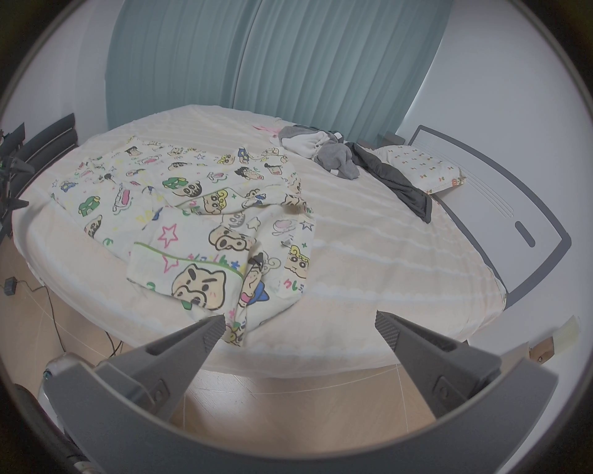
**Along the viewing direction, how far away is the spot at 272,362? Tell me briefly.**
The distance from the camera to the spot at 272,362 is 15.1 centimetres.

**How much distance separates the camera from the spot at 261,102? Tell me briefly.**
The spot at 261,102 is at a depth of 115.7 centimetres.

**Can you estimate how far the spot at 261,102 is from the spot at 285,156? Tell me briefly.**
The spot at 285,156 and the spot at 261,102 are 126.3 centimetres apart.

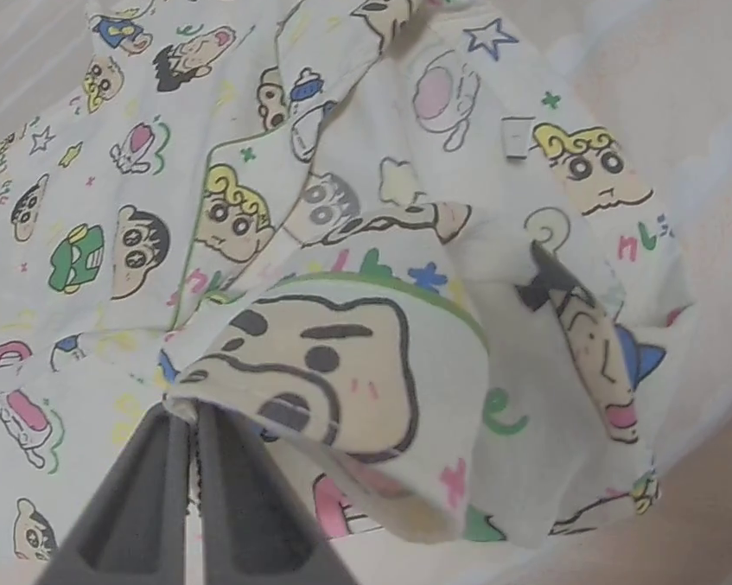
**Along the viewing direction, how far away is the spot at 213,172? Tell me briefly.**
The distance from the camera to the spot at 213,172 is 20.0 centimetres.

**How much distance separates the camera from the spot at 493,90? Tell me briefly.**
The spot at 493,90 is at a depth of 19.0 centimetres.

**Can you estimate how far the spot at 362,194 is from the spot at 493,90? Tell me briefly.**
The spot at 493,90 and the spot at 362,194 are 7.4 centimetres apart.

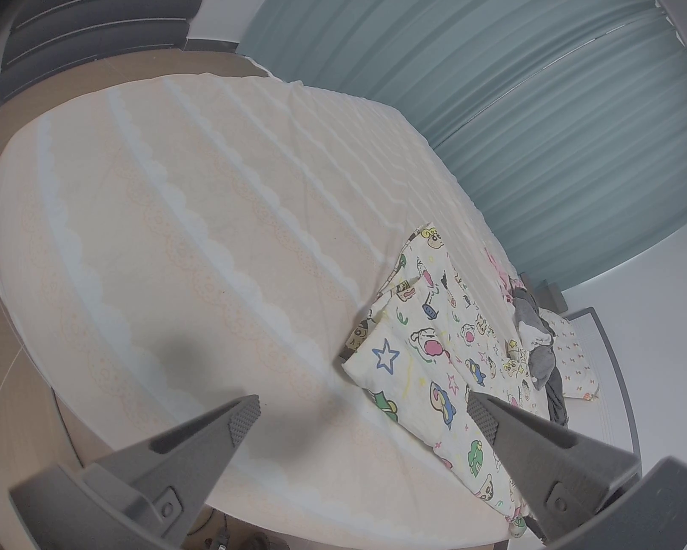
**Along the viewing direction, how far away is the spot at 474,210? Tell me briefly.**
The distance from the camera to the spot at 474,210 is 104.9 centimetres.

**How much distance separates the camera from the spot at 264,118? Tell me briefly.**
The spot at 264,118 is at a depth of 25.5 centimetres.

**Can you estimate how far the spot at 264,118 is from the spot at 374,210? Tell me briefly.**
The spot at 374,210 and the spot at 264,118 are 19.8 centimetres apart.

